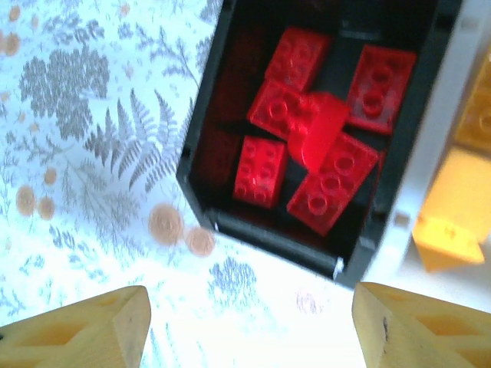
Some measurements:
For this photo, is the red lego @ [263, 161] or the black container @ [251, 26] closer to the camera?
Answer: the black container
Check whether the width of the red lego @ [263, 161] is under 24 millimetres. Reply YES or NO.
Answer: NO
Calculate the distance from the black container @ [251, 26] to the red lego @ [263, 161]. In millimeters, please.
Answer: 90 millimetres
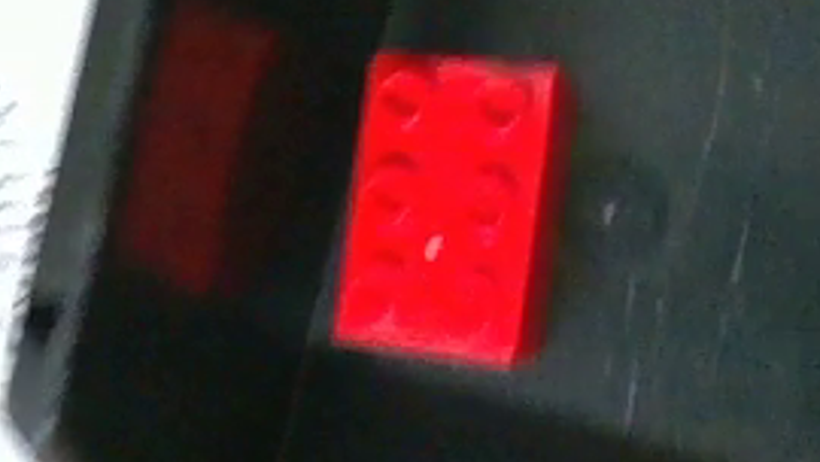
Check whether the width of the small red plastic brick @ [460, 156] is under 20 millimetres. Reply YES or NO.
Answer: NO
